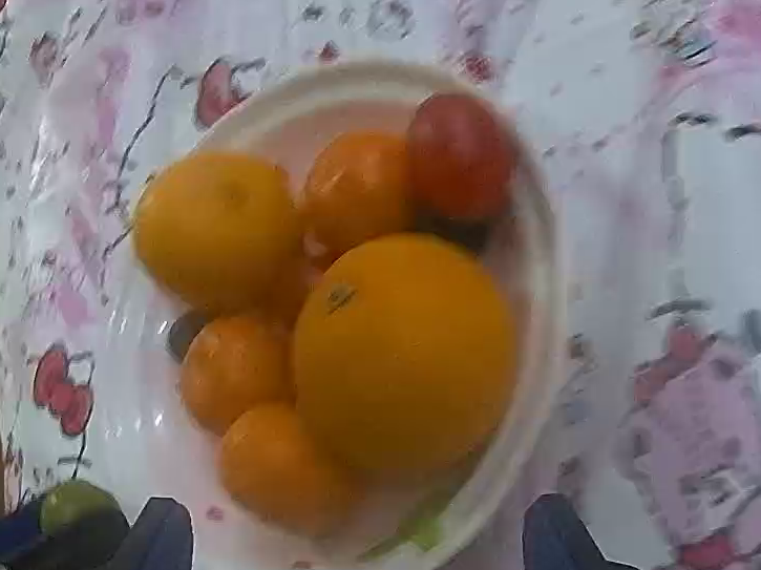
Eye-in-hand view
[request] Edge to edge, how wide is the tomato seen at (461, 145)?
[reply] 2.9 centimetres
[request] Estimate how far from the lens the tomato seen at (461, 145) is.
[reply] 16.5 centimetres
